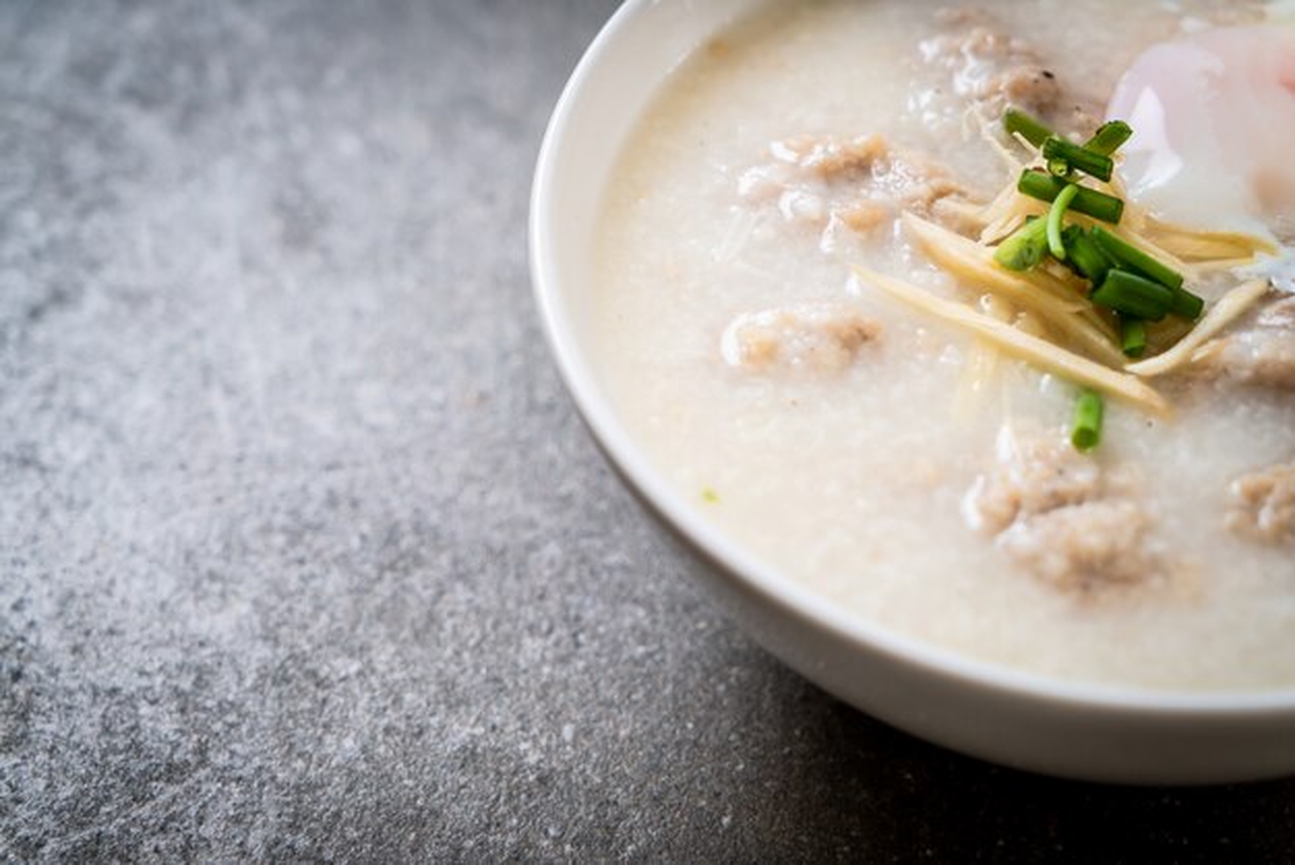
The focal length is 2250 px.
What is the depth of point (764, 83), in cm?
34.1
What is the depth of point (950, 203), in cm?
31.5
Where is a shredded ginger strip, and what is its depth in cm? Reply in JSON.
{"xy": [1025, 344], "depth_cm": 29.4}
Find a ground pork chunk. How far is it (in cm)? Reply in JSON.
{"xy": [847, 183], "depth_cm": 32.2}
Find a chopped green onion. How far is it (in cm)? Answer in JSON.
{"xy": [1078, 203], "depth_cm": 30.3}
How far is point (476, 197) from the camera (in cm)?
41.4
